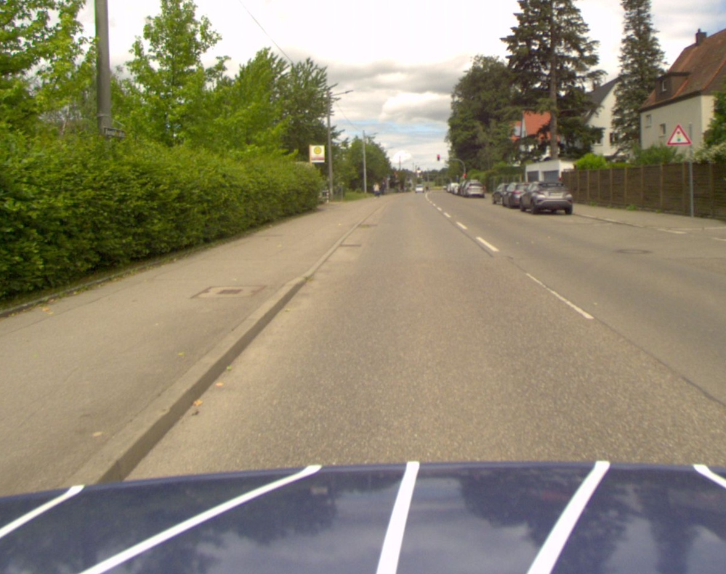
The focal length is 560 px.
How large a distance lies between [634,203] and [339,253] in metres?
16.4

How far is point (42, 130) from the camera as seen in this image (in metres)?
10.0

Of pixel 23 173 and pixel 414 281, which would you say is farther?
pixel 414 281

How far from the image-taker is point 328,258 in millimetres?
12314

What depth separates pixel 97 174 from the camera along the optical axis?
9.52 metres

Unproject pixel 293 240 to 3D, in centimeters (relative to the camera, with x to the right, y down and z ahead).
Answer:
(-186, -134, 1580)

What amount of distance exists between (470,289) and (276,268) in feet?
13.3

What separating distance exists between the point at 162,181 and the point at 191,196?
4.52 feet

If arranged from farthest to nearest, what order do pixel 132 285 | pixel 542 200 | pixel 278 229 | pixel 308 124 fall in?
1. pixel 308 124
2. pixel 542 200
3. pixel 278 229
4. pixel 132 285

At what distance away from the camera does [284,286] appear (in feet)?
29.7

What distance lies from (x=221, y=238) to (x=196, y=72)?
744cm

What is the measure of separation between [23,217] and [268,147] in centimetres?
1806

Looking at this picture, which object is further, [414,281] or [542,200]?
[542,200]

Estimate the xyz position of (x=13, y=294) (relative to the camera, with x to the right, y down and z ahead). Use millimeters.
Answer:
(-4414, 32, 7770)

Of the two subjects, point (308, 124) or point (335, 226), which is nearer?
point (335, 226)

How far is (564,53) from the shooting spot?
49776 millimetres

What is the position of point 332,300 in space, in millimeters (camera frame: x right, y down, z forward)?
(-393, 150, 8248)

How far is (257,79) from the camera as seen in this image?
24.9 metres

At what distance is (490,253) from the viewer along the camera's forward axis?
499 inches

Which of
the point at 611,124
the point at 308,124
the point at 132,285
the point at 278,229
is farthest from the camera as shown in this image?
the point at 611,124

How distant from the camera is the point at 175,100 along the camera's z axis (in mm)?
17470

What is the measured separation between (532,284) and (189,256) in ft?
24.2

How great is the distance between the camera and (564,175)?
34.7 metres
